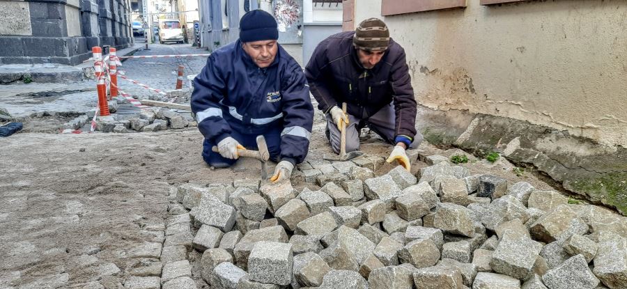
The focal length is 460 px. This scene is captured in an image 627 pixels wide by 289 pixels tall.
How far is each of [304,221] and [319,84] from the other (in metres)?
1.99

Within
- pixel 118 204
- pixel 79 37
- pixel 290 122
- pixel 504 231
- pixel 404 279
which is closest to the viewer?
pixel 404 279

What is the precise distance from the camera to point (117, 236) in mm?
2684

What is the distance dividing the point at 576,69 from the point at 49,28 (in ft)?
32.4

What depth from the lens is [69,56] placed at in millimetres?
10055

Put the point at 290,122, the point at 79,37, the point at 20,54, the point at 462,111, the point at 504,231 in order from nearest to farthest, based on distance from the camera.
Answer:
1. the point at 504,231
2. the point at 290,122
3. the point at 462,111
4. the point at 20,54
5. the point at 79,37

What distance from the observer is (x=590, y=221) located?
2.58 metres

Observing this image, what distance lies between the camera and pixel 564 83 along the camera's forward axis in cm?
346

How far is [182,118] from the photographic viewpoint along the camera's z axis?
5.80m

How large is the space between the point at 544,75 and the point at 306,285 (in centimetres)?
265

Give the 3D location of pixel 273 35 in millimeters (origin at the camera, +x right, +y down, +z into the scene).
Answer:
(-299, -816, 3441)

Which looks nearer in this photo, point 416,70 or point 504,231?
point 504,231

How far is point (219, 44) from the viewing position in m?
20.3

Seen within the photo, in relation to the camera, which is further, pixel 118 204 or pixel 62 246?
pixel 118 204

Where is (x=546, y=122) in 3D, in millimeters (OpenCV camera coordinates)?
(1844, -176, 3650)

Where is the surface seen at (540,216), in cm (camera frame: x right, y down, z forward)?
(129, 41, 262)

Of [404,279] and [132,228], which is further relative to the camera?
[132,228]

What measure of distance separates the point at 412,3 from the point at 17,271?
14.7 ft

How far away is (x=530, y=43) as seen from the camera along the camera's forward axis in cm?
374

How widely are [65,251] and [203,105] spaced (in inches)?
59.1

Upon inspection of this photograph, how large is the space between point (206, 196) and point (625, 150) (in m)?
2.76

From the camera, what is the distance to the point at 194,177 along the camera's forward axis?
3719 mm

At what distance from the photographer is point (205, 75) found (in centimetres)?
364
